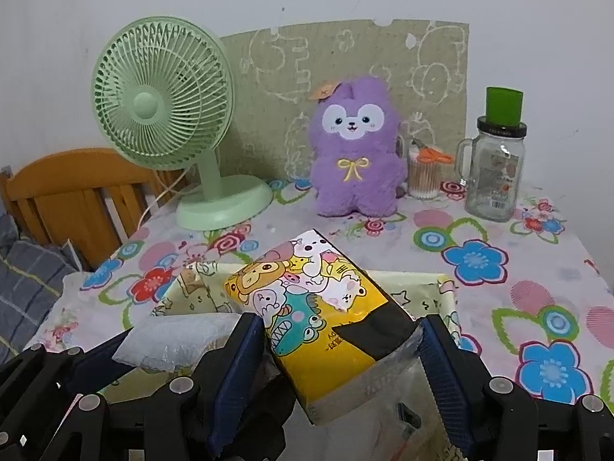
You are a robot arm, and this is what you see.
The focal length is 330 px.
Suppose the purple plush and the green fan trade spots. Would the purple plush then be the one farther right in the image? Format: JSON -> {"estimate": "no"}
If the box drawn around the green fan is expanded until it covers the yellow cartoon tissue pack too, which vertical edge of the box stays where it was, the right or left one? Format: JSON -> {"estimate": "left"}
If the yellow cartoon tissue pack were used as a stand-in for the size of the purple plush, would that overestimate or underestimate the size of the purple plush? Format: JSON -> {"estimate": "underestimate"}
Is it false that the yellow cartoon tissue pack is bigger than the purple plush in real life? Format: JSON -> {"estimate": "yes"}
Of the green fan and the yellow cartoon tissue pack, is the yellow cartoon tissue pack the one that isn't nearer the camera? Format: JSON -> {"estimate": "no"}
